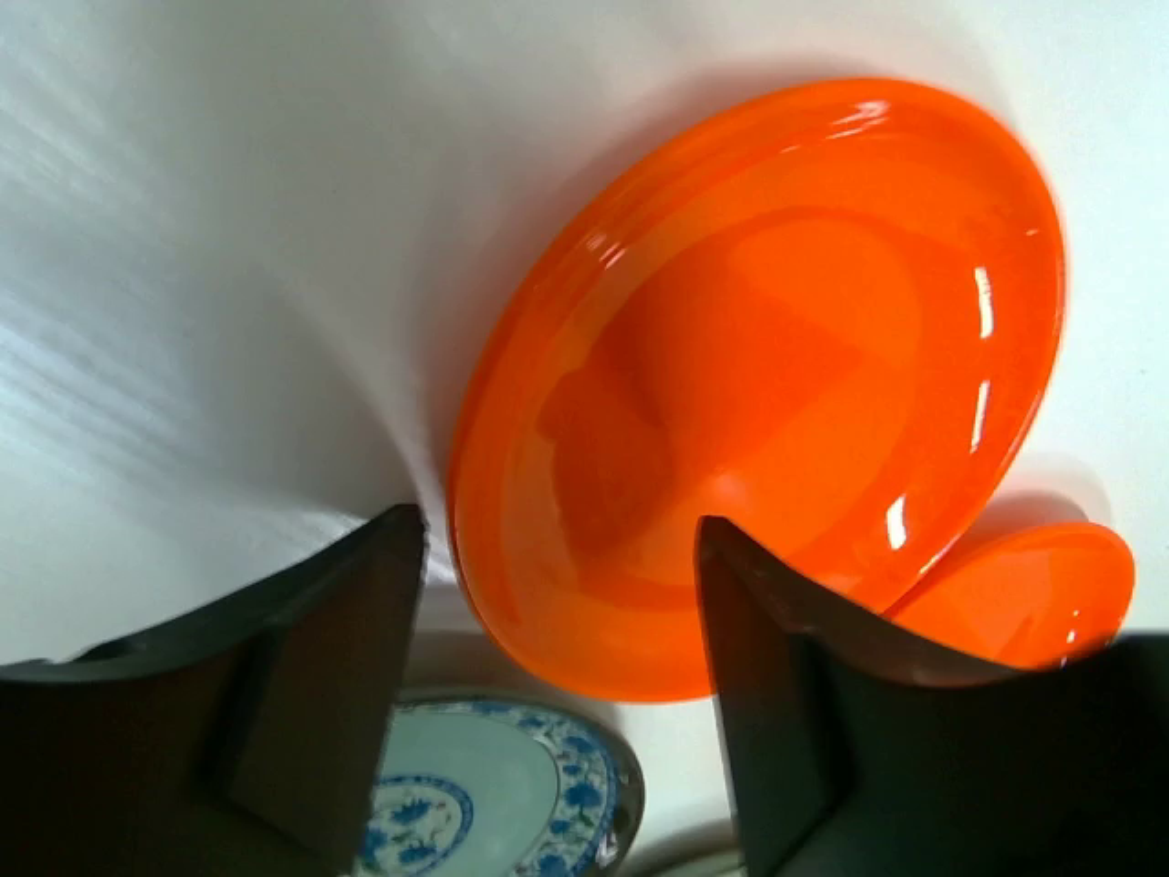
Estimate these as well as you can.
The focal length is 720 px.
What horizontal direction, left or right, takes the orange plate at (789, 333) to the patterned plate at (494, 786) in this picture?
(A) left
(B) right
(A)
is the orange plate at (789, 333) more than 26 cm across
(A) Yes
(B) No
(B)
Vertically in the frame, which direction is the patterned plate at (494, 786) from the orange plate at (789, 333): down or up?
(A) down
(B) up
(A)
